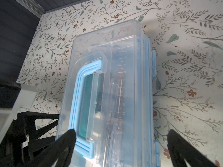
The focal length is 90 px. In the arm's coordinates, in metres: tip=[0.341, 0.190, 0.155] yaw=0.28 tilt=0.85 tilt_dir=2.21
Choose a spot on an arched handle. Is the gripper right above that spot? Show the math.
Arched handle: pixel (79, 92)
Going straight down, the gripper lands at: (143, 122)
Error right in the image ~ -0.082 m
Error up in the image ~ 0.052 m
Image right, in the arm's axes = (cos(yaw), sin(yaw)) = (cos(0.28), sin(0.28)) = (0.961, 0.276)
Image up, in the arm's axes = (-sin(yaw), cos(yaw)) = (-0.276, 0.961)
Move = error right * image right + error up * image up = -0.082 * (0.961, 0.276) + 0.052 * (-0.276, 0.961) = (-0.093, 0.027) m
New position = tip + move = (0.341, 0.190) + (-0.093, 0.027) = (0.248, 0.217) m
Length of the move = sqrt((-0.093)**2 + 0.027**2) = 0.097 m
Lined up (within 0.02 m)? 0.097 >= 0.02, so no
